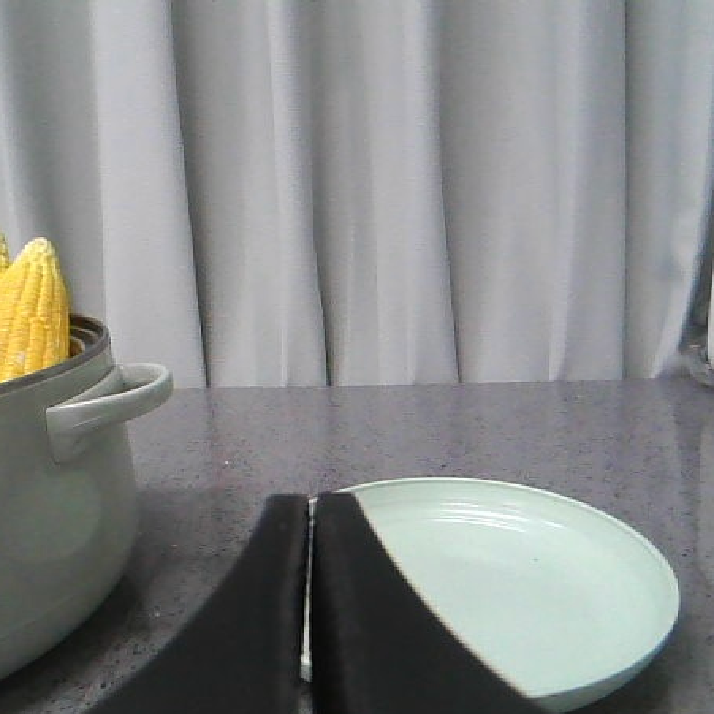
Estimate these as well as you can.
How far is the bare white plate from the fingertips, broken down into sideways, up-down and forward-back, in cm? 11.6 centimeters to the right, 16.6 centimeters down, 20.0 centimeters forward
